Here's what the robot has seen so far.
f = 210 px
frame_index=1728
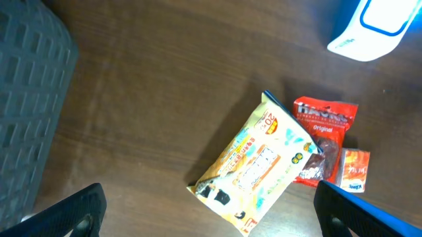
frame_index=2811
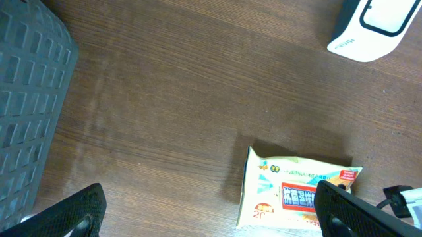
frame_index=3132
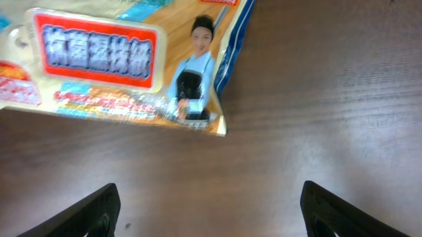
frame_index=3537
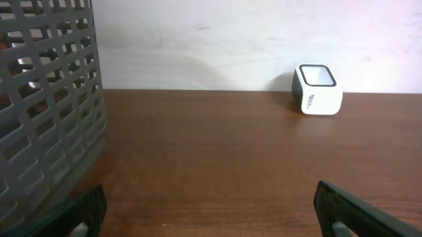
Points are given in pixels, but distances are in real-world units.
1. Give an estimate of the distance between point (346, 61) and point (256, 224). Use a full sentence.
As the crow flies, point (346, 61) to point (256, 224) is 537 millimeters.
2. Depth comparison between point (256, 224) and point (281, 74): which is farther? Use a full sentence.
Comparing how far point (256, 224) and point (281, 74) are from the camera, the farther is point (281, 74).
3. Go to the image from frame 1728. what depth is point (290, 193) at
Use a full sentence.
The camera's distance to point (290, 193) comes out to 394 millimeters.
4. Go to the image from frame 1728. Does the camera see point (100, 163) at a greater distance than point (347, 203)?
Yes
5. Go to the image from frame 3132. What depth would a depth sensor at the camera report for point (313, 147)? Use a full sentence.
Point (313, 147) appears at a camera distance of 235 millimeters.
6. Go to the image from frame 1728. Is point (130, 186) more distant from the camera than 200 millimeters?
Yes
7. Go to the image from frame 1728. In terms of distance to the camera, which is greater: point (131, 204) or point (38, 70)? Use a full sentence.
Comparing how far point (131, 204) and point (38, 70) are from the camera, the farther is point (131, 204).
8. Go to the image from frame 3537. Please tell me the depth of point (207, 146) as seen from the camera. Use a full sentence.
From the lens, point (207, 146) is about 404 millimeters away.
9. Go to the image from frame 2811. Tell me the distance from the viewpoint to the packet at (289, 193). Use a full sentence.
Seen from the camera, the packet at (289, 193) lies at a depth of 370 millimeters.
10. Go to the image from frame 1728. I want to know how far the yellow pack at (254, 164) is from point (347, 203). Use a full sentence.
The direct distance between the yellow pack at (254, 164) and point (347, 203) works out to 273 millimeters.
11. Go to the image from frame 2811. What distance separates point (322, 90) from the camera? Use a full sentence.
Point (322, 90) has a depth from the camera of 396 millimeters.
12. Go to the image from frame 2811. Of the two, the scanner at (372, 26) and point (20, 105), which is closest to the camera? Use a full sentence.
Between the scanner at (372, 26) and point (20, 105), the lens is nearest to point (20, 105).
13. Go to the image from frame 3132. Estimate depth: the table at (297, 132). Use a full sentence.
The camera is separated from the table at (297, 132) by 226 millimeters.
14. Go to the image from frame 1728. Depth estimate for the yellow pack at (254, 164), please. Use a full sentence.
The yellow pack at (254, 164) has a depth from the camera of 344 millimeters.
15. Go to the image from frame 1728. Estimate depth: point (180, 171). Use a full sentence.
The z-distance from the camera to point (180, 171) is 374 millimeters.
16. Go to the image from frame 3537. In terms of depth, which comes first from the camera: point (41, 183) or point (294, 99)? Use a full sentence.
Between point (41, 183) and point (294, 99), the one that comes first in depth is point (41, 183).
